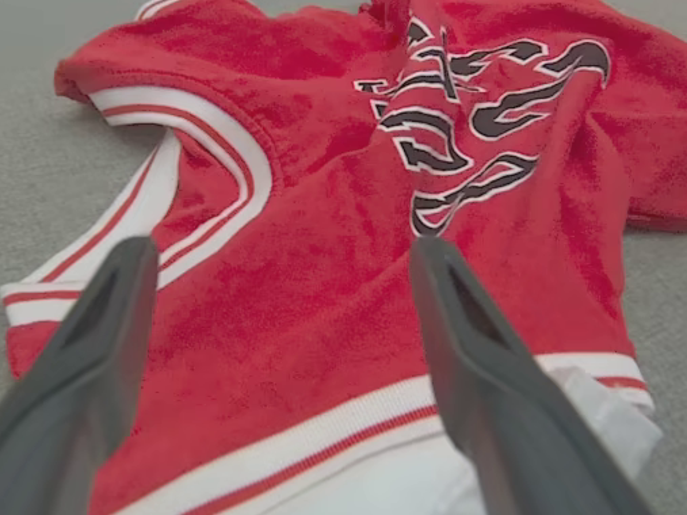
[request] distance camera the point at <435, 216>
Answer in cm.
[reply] It's 24.4 cm away.
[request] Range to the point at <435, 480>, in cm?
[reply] Its depth is about 17.0 cm.
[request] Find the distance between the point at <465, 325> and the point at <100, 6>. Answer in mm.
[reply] Estimated: 712 mm.
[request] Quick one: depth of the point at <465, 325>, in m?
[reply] About 0.087 m from the camera.
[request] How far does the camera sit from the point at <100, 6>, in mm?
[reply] 683 mm from the camera.
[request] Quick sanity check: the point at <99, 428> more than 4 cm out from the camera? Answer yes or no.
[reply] Yes
